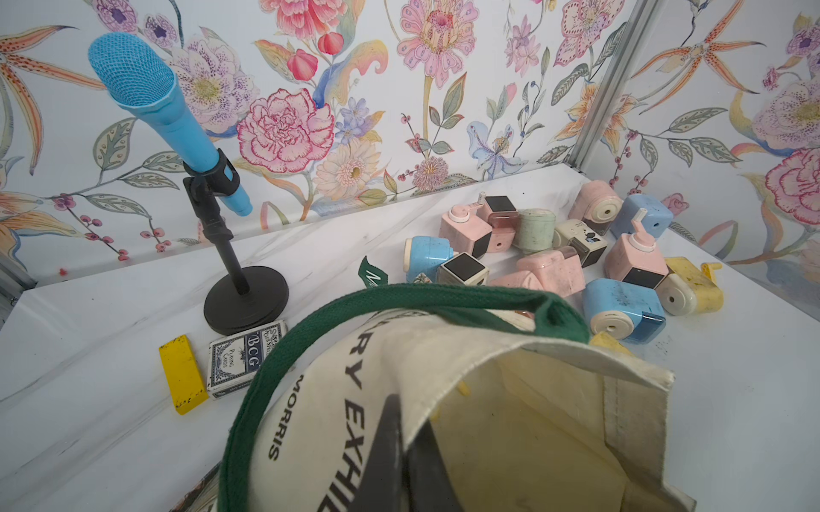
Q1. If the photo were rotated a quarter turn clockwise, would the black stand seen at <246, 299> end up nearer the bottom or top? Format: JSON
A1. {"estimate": "top"}

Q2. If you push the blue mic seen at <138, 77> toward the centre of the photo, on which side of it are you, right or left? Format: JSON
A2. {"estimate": "left"}

